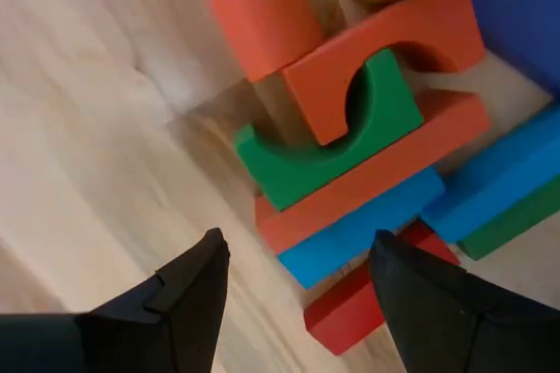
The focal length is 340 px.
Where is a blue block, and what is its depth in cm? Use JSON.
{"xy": [315, 258], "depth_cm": 14.0}
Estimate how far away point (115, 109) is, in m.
0.130
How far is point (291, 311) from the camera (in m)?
0.173
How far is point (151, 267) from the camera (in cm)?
15.6
